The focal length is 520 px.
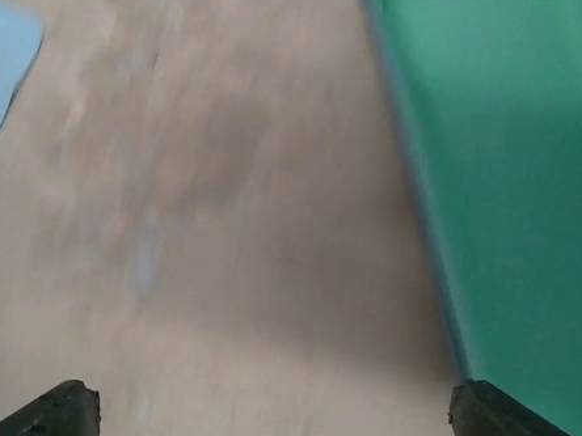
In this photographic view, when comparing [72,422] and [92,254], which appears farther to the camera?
[92,254]

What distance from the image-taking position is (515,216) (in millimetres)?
153

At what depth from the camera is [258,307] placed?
0.529 ft

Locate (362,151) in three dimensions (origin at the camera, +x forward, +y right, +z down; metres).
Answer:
(0.164, 0.022, -0.021)

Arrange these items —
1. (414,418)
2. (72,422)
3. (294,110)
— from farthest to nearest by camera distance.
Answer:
(294,110), (414,418), (72,422)

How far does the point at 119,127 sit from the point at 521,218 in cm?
13.4

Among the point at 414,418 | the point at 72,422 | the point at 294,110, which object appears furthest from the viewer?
the point at 294,110

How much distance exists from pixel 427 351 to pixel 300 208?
5.8cm

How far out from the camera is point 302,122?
0.553ft

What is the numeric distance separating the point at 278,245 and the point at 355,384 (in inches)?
1.90

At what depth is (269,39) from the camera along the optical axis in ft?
0.57

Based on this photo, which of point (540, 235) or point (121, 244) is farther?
point (121, 244)

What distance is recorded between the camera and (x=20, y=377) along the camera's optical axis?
171 millimetres

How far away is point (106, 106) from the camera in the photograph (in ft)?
0.60

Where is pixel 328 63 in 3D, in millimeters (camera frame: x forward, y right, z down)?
(170, 12, -51)

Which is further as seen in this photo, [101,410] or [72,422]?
[101,410]

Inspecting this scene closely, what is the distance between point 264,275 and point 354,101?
0.206 ft

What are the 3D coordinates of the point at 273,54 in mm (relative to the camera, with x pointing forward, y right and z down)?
(174, -6, -55)

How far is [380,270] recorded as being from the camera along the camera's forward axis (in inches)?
6.18

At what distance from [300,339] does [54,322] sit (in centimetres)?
8.6

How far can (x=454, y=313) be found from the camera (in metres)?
0.15

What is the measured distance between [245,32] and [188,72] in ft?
0.08

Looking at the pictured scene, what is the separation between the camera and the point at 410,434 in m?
0.15
